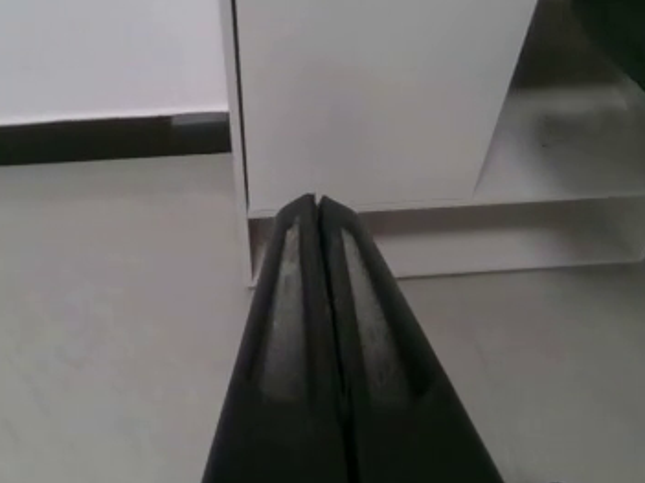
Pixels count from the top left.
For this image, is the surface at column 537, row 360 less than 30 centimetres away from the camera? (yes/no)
no
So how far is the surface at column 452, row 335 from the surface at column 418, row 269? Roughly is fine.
0.08 metres
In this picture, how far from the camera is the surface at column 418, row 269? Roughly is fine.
0.67 metres
